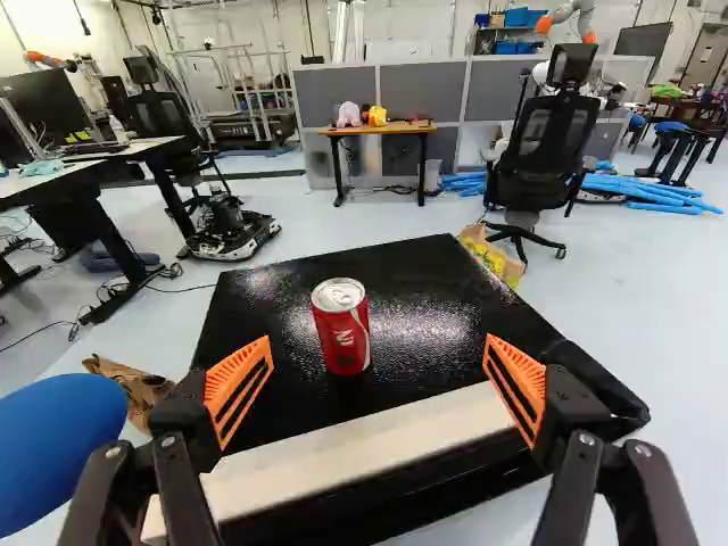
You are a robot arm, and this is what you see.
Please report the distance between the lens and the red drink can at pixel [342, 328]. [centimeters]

26.3 centimeters

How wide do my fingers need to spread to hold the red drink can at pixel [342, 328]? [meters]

0.052 meters

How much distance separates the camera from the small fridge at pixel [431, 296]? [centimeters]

41.9 centimeters

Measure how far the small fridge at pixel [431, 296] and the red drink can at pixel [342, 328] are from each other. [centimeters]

19.8 centimeters

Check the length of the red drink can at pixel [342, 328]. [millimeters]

110 millimeters

